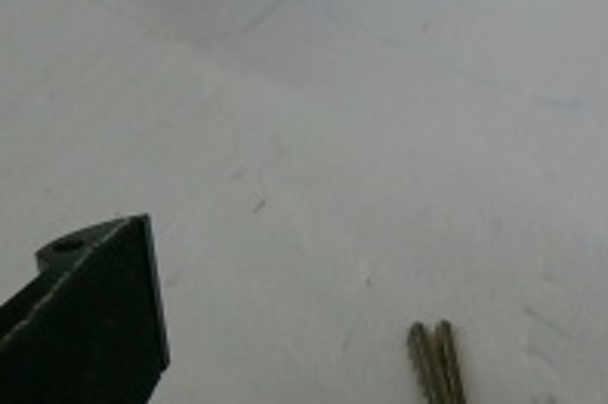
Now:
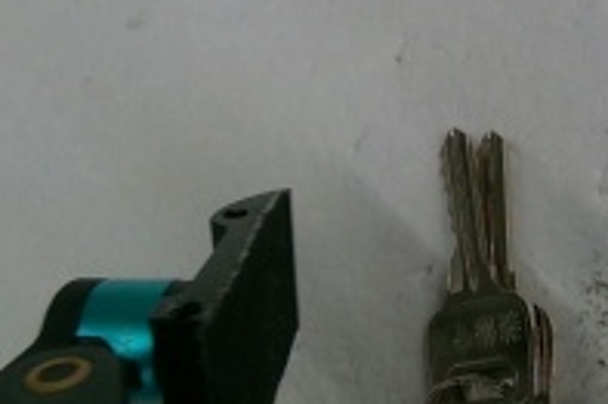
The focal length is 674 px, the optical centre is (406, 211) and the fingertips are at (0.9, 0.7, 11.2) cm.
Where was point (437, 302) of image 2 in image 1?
out of view
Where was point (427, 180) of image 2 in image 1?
[399, 364]
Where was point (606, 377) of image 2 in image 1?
out of view
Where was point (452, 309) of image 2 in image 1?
out of view
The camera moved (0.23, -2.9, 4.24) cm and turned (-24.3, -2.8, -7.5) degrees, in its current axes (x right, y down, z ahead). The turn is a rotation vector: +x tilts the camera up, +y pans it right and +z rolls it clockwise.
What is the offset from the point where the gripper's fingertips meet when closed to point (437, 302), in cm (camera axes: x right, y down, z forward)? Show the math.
In image 1: out of view, so can't triangulate
Depth ≈ 12.6 cm
Right of the camera = (x − centre x) × depth / focal length = (437 − 406) × 12.6 / 674 = 0.6 cm
Down from the camera = (y − centre y) × depth / focal length = (302 − 211) × 12.6 / 674 = 1.7 cm
Offset = (right, down, depth) − fingertips = (0.6, 1.7, 12.6) − (0.9, 0.7, 11.2) = (-0.3, 1.0, 1.4) cm
Would the fingertips close on that exact spot? maybe
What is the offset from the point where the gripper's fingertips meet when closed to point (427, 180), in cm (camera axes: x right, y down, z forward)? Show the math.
In image 1: (399, 364)
Lens distortion: small
Corrected for the turn = (399, 364) rotated by (24.3, 2.8, 7.5) degrees = (431, 74)
Disparity in y = 74 − 180 = -106 px
Pixels from centre = 74 − 211 = -137 px
Depth = (focal length × move down − pixels from centre × move ahead) / disparity = (674 × (-2.9) − (-137) × 4.24) / (-106) = (-1954.6 − (-580.88)) / (-106) = -1373.72 / (-106) = 13.0 cm
Right of the camera = (x − centre x) × depth / focal length = (427 − 406) × 13.0 / 674 = 0.4 cm
Down from the camera = (y − centre y) × depth / focal length = (180 − 211) × 13.0 / 674 = -0.6 cm
Offset = (right, down, depth) − fingertips = (0.4, -0.6, 13.0) − (0.9, 0.7, 11.2) = (-0.5, -1.3, 1.8) cm
Would the fingertips close on that exact spot? no
